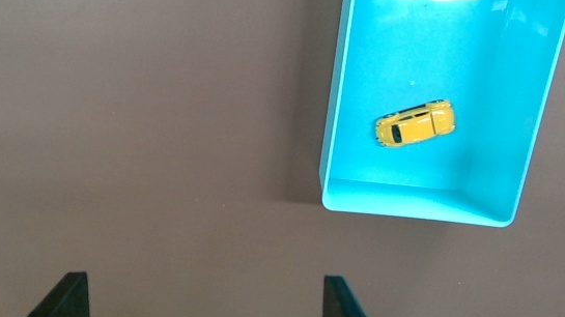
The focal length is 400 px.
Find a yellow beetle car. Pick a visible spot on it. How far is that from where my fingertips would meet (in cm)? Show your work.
Where the fingertips would meet: pixel (209, 284), depth ~ 16.4 cm
Yellow beetle car: pixel (418, 123), depth ~ 54.5 cm
Forward = object depth - fingertip depth = 54.5 - 16.4 = 38.1 cm
Right of the fingertips ~ 26.0 cm
Down from the fingertips ~ -8.0 cm
Distance = sqrt(forward**2 + right**2 + down**2) = sqrt(38.1**2 + 26.0**2 + (-8.0)**2) = 46.8 cm
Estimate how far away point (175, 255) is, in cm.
64.3
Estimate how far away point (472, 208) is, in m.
0.533
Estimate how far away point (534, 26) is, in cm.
47.8
